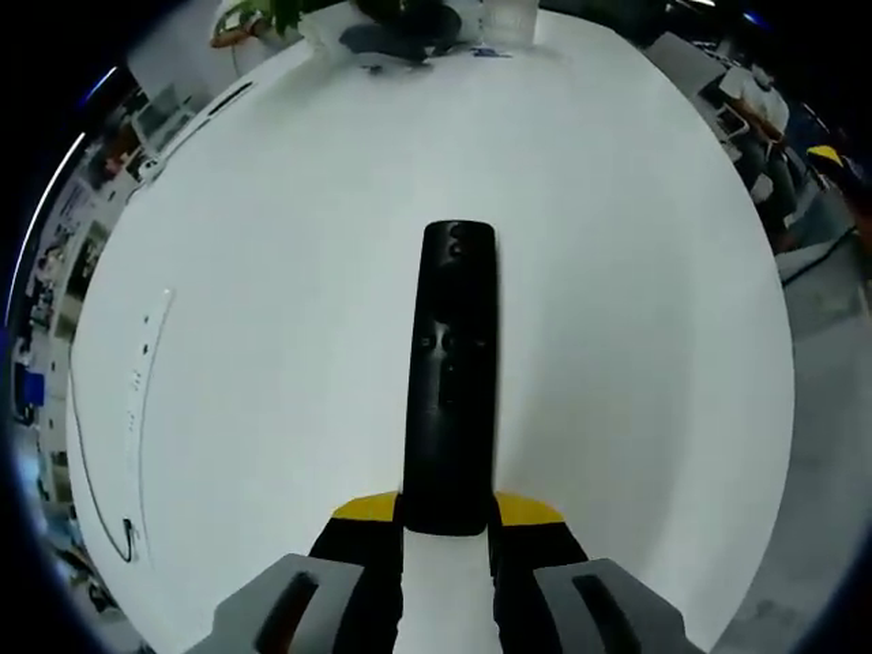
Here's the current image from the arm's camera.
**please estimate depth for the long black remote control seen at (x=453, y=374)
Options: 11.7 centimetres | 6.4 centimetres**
11.7 centimetres

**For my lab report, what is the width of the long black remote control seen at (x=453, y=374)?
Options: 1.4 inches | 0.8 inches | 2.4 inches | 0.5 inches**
1.4 inches

